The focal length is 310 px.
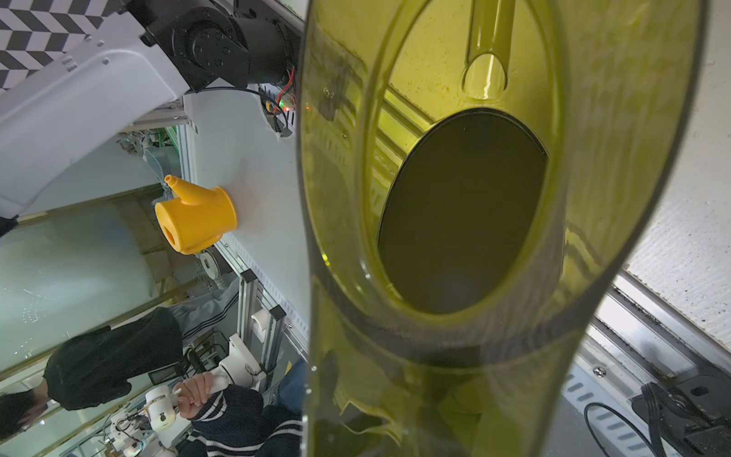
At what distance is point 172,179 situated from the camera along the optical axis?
0.500 metres

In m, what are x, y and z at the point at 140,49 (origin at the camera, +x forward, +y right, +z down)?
(0.250, -0.185, -0.137)

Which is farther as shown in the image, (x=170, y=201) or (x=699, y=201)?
(x=170, y=201)

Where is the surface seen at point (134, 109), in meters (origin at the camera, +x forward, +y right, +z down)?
(0.274, -0.209, -0.100)

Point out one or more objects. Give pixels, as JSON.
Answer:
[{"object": "can", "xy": [450, 189]}]

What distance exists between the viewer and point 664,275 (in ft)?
0.727

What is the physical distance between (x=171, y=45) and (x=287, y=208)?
0.251 m

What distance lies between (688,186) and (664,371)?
0.451ft

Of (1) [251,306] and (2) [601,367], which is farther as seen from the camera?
(1) [251,306]

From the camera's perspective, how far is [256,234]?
0.571 metres

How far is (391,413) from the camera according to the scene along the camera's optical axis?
0.342ft

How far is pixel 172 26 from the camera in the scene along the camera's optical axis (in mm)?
253

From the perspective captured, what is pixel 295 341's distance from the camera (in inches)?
24.96

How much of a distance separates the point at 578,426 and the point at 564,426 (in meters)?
0.012

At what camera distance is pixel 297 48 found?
351 millimetres

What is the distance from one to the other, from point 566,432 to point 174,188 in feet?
2.018

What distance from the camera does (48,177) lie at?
0.851 feet

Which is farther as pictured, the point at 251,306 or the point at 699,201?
the point at 251,306
